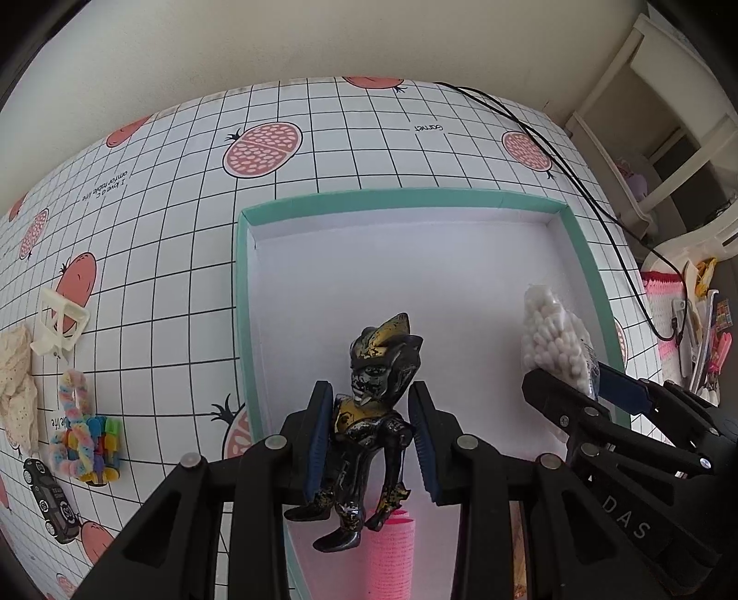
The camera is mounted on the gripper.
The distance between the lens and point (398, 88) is 219 mm.
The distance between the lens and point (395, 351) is 105 mm.
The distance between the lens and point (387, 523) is 109 mm.
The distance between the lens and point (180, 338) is 140 mm.
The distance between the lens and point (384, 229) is 162 mm.
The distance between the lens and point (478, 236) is 169 mm.
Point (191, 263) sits 153 mm from the camera.
